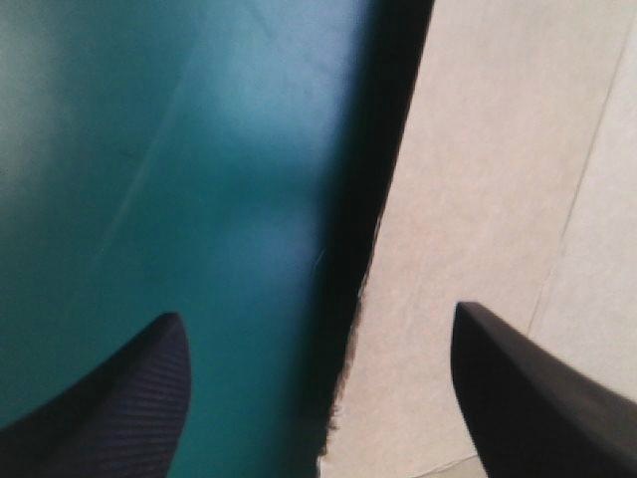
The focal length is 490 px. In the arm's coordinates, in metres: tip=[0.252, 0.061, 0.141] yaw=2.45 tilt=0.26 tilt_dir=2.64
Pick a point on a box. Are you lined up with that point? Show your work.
Box: at (498, 200)
Going straight down, the gripper lands at: (270, 243)
Gap right in the picture ≈ 0.091 m
Gap up in the picture ≈ 0.009 m
Picture right, in the arm's axes = (cos(yaw), sin(yaw)) = (cos(2.45), sin(2.45)) = (-0.770, 0.638)
Picture up, in the arm's axes = (-sin(yaw), cos(yaw)) = (-0.638, -0.770)
Move = gap right * picture right + gap up * picture up = 0.091 * (-0.770, 0.638) + 0.009 * (-0.638, -0.770) = (-0.076, 0.051) m
Goal = tip + move = (0.252, 0.061) + (-0.076, 0.051) = (0.176, 0.112) m
Distance to move = sqrt((-0.076)^2 + 0.051^2) = 0.092 m
Lined up (within 0.02 m)? 0.092 >= 0.02, so no
